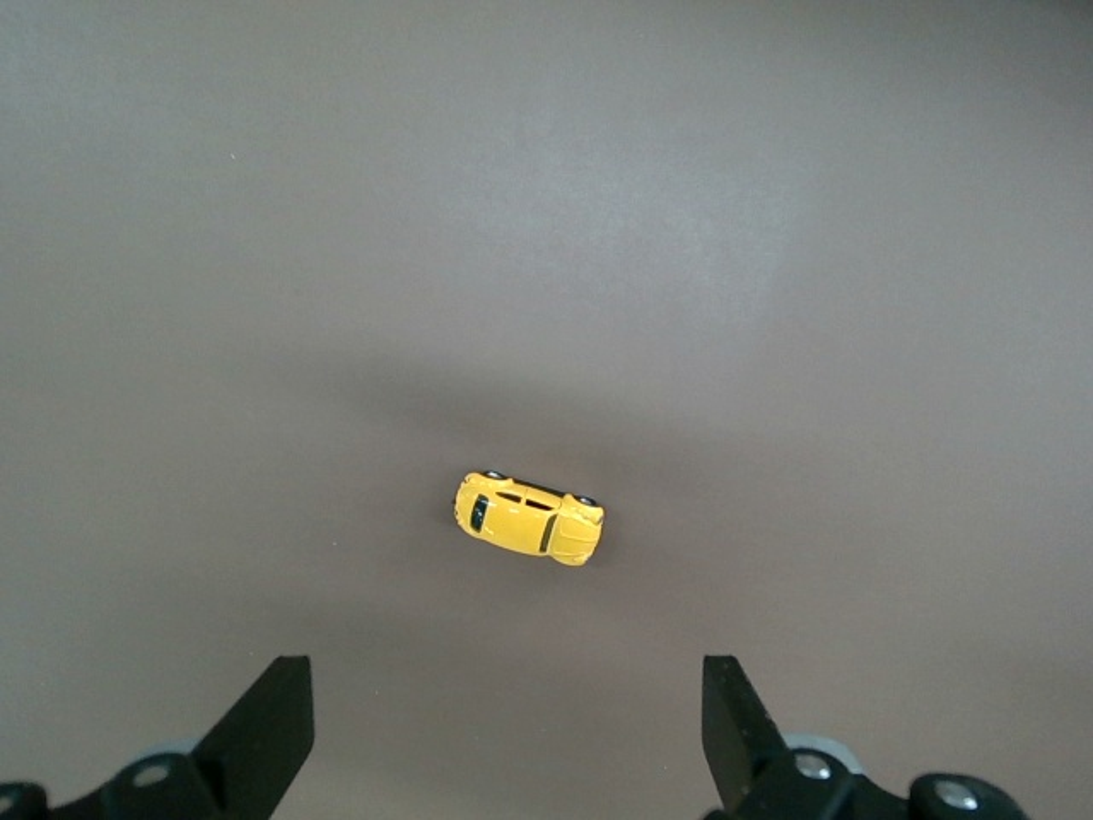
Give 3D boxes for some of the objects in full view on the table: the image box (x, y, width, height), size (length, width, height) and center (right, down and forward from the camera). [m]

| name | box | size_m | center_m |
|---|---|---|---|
| yellow toy car | [454, 470, 151, 95] | [0.104, 0.045, 0.035] | [-0.013, 0.074, 0.469] |

